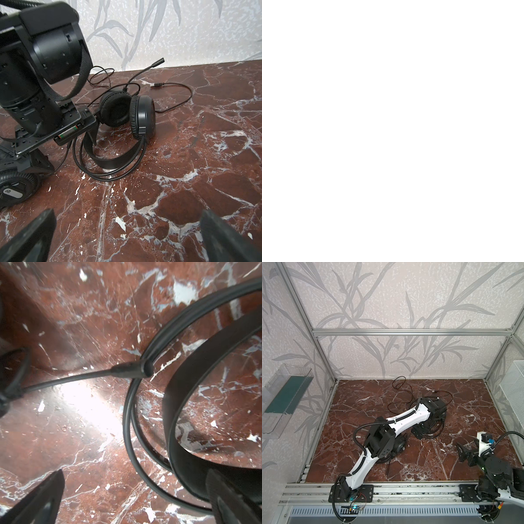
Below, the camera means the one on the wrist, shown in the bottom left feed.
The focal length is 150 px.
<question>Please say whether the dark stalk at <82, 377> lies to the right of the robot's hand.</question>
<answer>no</answer>
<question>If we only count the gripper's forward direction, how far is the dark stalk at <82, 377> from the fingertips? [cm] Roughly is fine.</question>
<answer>approximately 6 centimeters</answer>
